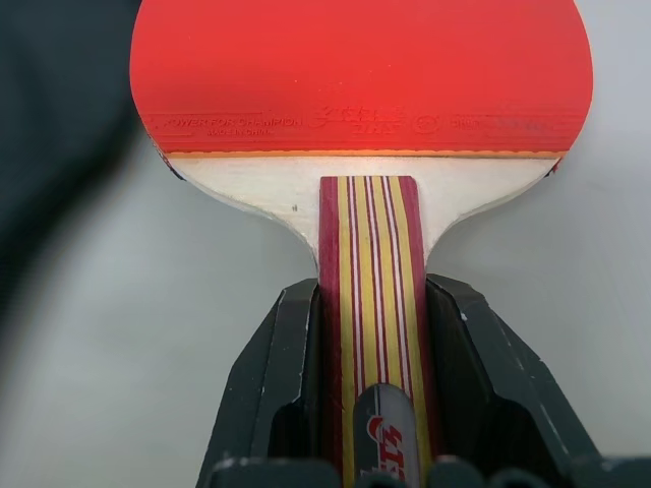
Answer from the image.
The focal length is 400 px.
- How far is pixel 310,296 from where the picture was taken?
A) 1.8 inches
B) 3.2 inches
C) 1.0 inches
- B
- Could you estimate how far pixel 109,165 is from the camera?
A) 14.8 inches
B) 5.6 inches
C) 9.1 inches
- B
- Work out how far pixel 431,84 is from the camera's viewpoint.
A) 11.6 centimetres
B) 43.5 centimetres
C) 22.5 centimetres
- A
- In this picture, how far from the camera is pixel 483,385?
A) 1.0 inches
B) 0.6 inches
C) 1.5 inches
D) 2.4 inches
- D
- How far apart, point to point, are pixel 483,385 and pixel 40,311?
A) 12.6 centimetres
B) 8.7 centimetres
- A
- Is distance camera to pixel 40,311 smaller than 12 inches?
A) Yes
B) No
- A
